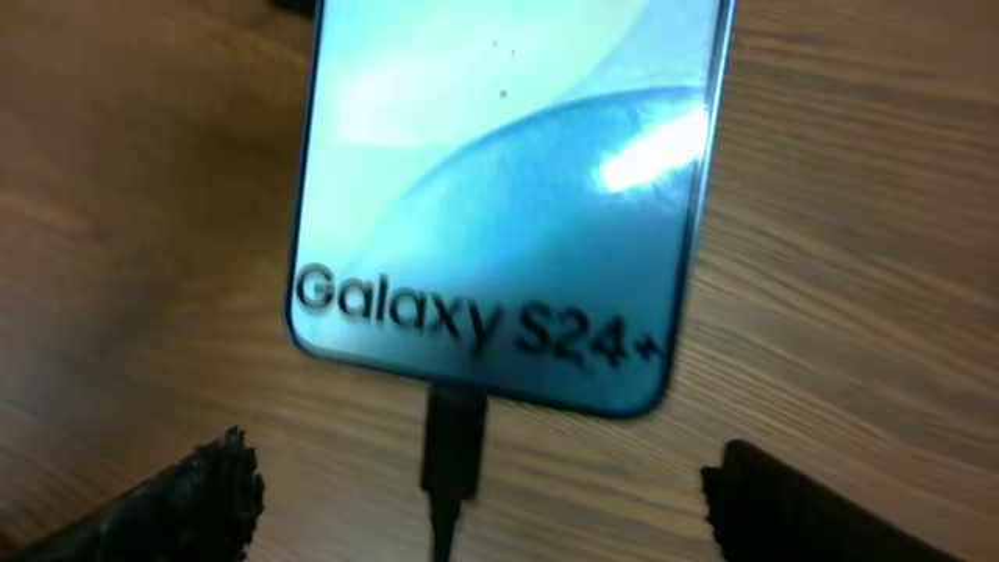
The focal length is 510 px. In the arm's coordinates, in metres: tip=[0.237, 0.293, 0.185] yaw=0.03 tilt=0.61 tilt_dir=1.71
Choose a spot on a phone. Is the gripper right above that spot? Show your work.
Phone: at (511, 114)
Going straight down, the gripper lands at: (523, 402)
Offset right in the image ≈ 0.005 m (measured in the arm's xy plane; from this camera angle, the point appears left of the landing spot)
Offset up in the image ≈ 0.061 m
Image right, in the arm's axes = (cos(yaw), sin(yaw)) = (cos(0.03), sin(0.03)) = (1.000, 0.030)
Image up, in the arm's axes = (-sin(yaw), cos(yaw)) = (-0.030, 1.000)
Move = offset right × image right + offset up × image up = 0.005 × (1.000, 0.030) + 0.061 × (-0.030, 1.000) = (0.003, 0.061) m
New position = tip + move = (0.237, 0.293) + (0.003, 0.061) = (0.240, 0.354) m
Length of the move = √(0.003² + 0.061²) = 0.061 m
Lined up (within 0.02 m)? 0.061 ≥ 0.02, so no
